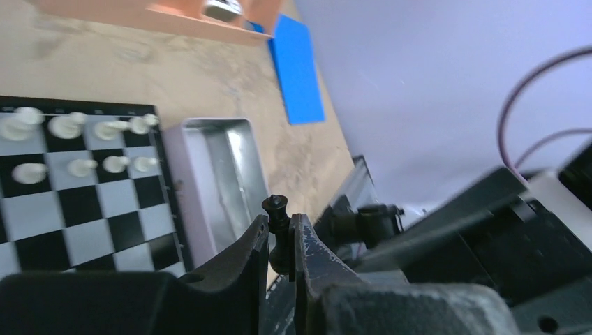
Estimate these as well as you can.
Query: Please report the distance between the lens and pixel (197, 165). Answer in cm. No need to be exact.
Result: Roughly 38 cm
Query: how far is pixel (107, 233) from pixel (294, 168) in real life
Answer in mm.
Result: Roughly 349 mm
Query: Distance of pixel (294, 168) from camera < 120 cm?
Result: Yep
